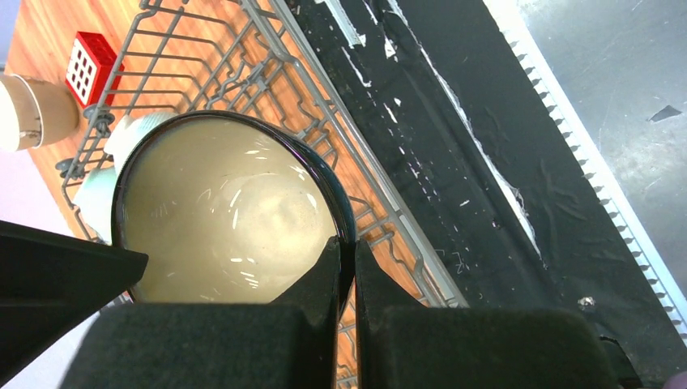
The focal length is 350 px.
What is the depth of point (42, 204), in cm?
72.4
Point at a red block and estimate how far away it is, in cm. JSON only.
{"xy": [94, 57], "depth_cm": 47.0}
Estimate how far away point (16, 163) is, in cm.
71.9
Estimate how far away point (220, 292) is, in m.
0.19
